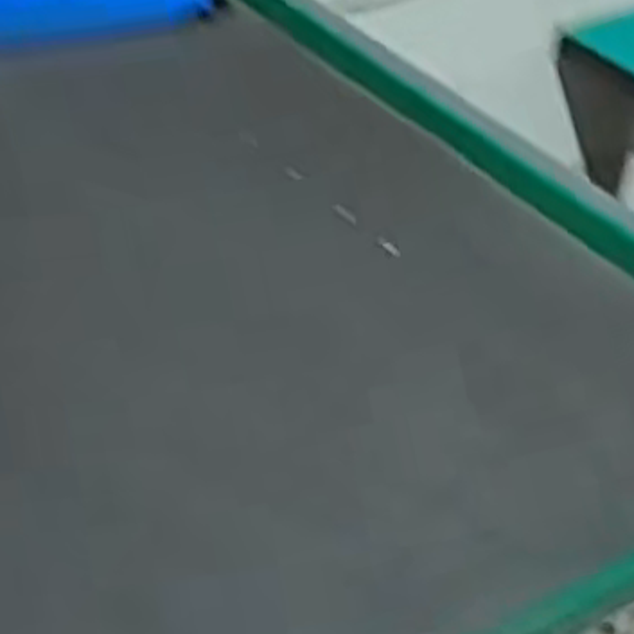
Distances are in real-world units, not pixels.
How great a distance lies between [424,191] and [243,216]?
7.2 cm

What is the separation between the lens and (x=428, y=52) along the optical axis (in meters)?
0.878

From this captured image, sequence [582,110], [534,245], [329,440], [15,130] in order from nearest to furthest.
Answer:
[329,440]
[534,245]
[15,130]
[582,110]

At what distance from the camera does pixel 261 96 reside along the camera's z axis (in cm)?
51.9

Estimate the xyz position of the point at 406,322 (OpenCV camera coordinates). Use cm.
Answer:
(3.1, 0.2, 40.9)

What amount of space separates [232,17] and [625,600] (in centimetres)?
36.5

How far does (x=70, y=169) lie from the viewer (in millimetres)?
470

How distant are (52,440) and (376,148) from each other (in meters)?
0.191

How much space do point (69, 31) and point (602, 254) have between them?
0.273m

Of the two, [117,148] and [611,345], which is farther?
[117,148]

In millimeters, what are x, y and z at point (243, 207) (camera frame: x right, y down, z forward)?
(-28, -42, 457)

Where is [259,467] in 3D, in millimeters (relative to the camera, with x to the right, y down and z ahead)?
(-18, 46, 362)

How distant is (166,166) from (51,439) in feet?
0.475

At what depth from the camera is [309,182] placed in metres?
0.469

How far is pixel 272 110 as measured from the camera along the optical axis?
50.9cm

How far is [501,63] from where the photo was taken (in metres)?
0.904

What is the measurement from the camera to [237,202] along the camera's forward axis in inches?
18.06

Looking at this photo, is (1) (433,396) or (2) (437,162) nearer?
(1) (433,396)

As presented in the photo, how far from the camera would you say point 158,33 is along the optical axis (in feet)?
1.871

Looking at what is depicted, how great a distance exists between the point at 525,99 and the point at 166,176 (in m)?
0.522

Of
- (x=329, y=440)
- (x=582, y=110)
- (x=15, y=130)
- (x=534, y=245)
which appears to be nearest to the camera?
(x=329, y=440)

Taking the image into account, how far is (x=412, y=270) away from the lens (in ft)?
1.414

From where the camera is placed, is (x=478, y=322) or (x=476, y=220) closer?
(x=478, y=322)
